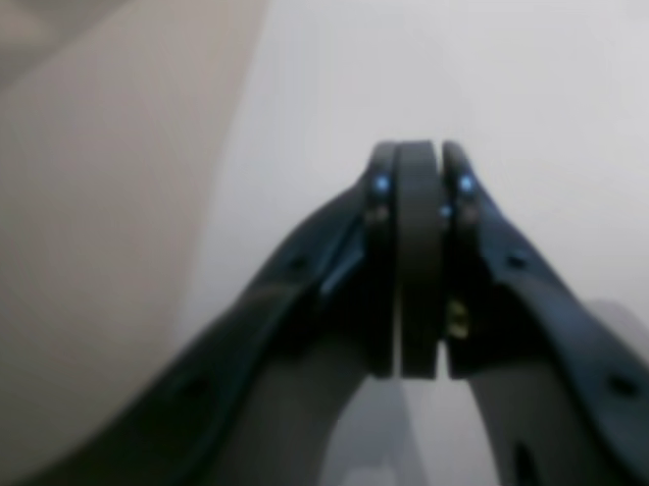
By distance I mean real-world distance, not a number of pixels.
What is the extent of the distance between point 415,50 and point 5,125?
23.9 centimetres

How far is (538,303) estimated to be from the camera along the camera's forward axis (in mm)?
73

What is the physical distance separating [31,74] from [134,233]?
0.405 feet

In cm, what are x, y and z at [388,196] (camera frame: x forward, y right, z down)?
(10.0, 1.2, -0.9)

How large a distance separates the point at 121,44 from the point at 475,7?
0.194 m

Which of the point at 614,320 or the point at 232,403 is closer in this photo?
the point at 232,403

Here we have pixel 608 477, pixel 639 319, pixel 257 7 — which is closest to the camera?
pixel 608 477

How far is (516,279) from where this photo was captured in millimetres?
79

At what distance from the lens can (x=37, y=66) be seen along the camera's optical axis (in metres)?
0.338

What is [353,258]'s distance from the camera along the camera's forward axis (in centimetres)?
9.2

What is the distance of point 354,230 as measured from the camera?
0.315 feet

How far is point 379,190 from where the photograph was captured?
3.96 inches

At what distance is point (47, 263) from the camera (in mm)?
315

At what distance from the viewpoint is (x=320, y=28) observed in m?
0.270

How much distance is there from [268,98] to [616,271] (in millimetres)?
179

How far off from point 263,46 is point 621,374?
0.257 metres

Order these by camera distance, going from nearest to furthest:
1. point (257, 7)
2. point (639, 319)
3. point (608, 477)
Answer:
point (608, 477), point (639, 319), point (257, 7)

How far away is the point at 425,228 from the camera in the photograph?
0.095m

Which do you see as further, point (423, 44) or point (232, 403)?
point (423, 44)

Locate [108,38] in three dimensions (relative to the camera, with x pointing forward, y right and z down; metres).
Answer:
(0.322, -0.117, -0.114)

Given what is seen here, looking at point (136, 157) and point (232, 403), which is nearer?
point (232, 403)

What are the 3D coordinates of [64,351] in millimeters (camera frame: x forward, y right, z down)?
(302, -126, 53)

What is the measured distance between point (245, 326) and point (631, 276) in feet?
0.570
